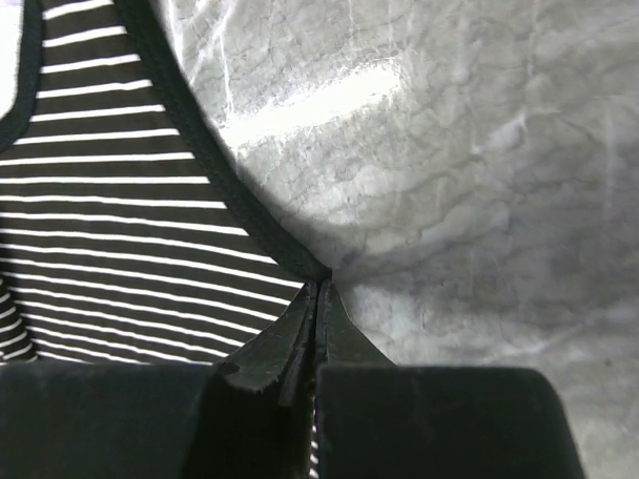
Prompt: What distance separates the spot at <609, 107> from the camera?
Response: About 4.2 inches.

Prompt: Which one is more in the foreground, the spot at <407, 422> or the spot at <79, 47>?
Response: The spot at <407, 422>.

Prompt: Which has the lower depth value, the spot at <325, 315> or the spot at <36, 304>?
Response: The spot at <325, 315>.

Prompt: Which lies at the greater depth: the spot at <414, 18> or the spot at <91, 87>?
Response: The spot at <91, 87>.

